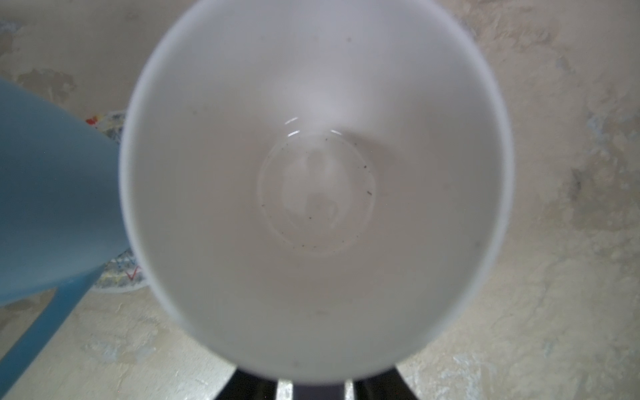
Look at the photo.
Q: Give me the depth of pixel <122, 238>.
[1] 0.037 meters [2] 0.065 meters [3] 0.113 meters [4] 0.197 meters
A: [3] 0.113 meters
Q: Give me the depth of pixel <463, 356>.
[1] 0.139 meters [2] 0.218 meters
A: [1] 0.139 meters
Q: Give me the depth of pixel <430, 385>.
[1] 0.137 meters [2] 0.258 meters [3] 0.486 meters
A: [1] 0.137 meters
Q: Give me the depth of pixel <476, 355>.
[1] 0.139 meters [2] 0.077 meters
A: [1] 0.139 meters
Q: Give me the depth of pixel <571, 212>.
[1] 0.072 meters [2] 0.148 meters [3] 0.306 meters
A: [2] 0.148 meters
